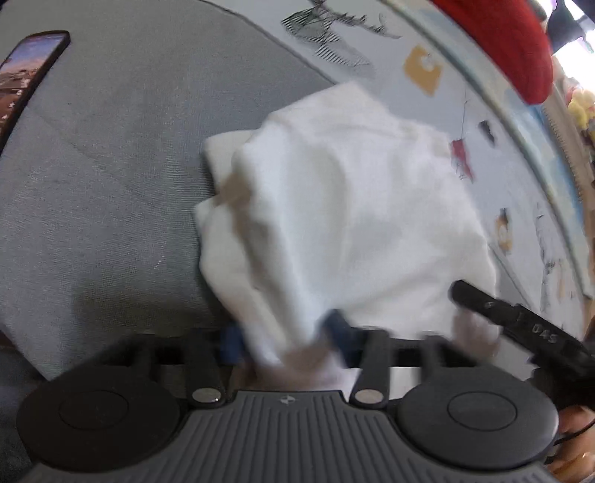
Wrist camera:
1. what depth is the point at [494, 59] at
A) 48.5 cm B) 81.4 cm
A
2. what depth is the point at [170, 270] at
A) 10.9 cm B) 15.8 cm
B
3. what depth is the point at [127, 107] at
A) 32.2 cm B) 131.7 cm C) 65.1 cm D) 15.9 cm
D
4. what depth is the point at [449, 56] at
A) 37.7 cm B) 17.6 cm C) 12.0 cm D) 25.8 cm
A
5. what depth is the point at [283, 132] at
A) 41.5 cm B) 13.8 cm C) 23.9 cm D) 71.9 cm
B
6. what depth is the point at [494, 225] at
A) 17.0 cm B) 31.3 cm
B
